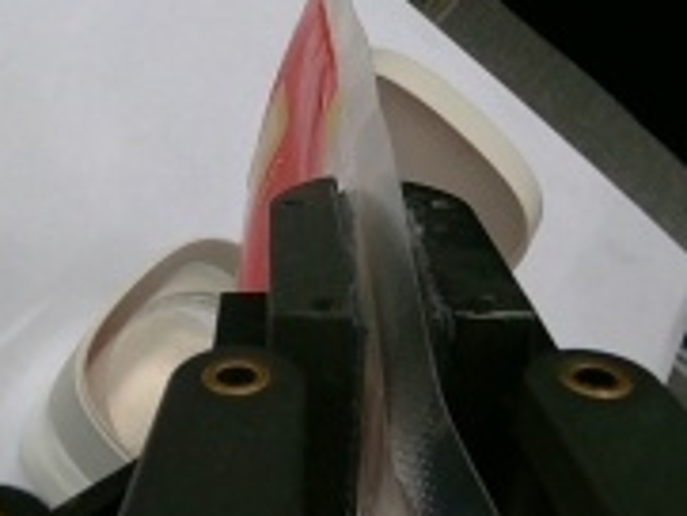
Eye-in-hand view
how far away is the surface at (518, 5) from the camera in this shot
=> 124.9 cm
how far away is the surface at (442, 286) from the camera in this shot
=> 8.8 cm
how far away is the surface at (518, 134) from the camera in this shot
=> 46.9 cm
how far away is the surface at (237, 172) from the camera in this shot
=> 38.1 cm
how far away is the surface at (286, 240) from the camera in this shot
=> 9.7 cm
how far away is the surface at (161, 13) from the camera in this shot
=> 39.6 cm
